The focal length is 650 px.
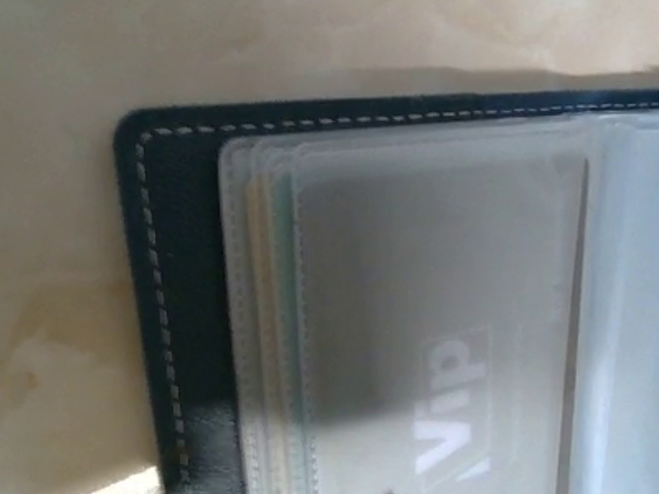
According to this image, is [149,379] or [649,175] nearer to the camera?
[149,379]

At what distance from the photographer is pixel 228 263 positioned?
0.097m

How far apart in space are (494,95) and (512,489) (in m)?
0.076

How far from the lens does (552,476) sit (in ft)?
0.422

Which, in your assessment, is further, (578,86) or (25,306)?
(578,86)

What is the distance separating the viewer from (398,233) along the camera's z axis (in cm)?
10.2

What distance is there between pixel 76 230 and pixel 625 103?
0.330ft

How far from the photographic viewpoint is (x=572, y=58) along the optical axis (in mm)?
120

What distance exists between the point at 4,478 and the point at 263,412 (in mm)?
39

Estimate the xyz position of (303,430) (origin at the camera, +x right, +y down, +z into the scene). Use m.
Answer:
(-0.004, 0.030, 0.104)

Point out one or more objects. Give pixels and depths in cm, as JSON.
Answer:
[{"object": "stitched cover", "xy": [162, 313], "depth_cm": 9.7}, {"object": "grey credit card", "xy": [435, 327], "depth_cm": 10.8}]

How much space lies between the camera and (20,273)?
0.304 ft

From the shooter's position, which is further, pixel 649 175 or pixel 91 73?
pixel 649 175

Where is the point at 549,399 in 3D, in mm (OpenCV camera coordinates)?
(43, 30, 123)

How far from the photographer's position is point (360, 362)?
10.4cm

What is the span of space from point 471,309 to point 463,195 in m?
0.020

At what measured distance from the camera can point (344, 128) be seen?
0.103 m

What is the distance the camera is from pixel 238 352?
10.0 centimetres
